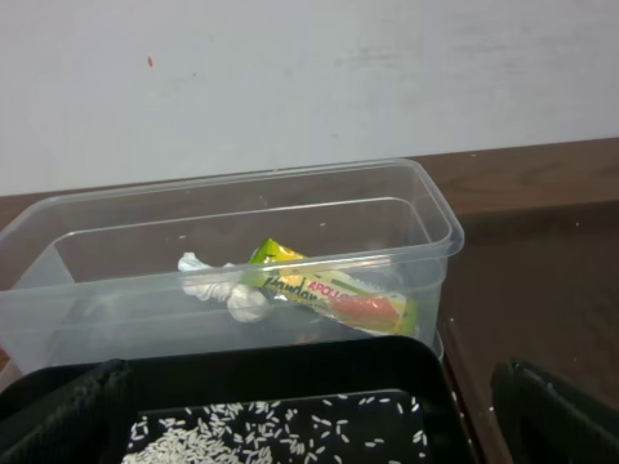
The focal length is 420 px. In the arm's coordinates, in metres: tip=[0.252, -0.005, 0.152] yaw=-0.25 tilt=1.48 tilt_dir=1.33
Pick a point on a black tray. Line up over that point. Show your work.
Black tray: pixel (285, 367)
Spot straight below the gripper: below the picture
Offset right in the picture ≈ -0.028 m
Offset up in the picture ≈ 0.125 m
Picture right, in the arm's axes = (cos(yaw), sin(yaw)) = (cos(-0.25), sin(-0.25)) = (0.969, -0.247)
Picture up, in the arm's axes = (-sin(yaw), cos(yaw)) = (0.247, 0.969)
Move = offset right × picture right + offset up × picture up = -0.028 × (0.969, -0.247) + 0.125 × (0.247, 0.969) = (0.004, 0.128) m
Target = tip + move = (0.252, -0.005) + (0.004, 0.128) = (0.256, 0.123) m
Distance to move = √(0.004² + 0.128²) = 0.128 m
Lined up before the move (within 0.02 m)? 0.128 ≥ 0.02, so no
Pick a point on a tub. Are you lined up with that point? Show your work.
Tub: pixel (221, 208)
Spot straight below the gripper: below the picture
Offset right in the picture ≈ -0.085 m
Offset up in the picture ≈ 0.253 m
Picture right, in the arm's axes = (cos(yaw), sin(yaw)) = (cos(-0.25), sin(-0.25)) = (0.969, -0.247)
Picture up, in the arm's axes = (-sin(yaw), cos(yaw)) = (0.247, 0.969)
Move = offset right × picture right + offset up × picture up = -0.085 × (0.969, -0.247) + 0.253 × (0.247, 0.969) = (-0.020, 0.266) m
Target = tip + move = (0.252, -0.005) + (-0.020, 0.266) = (0.232, 0.261) m
Distance to move = √((-0.020)² + 0.266²) = 0.267 m
Lined up (within 0.02 m)? 0.267 ≥ 0.02, so no
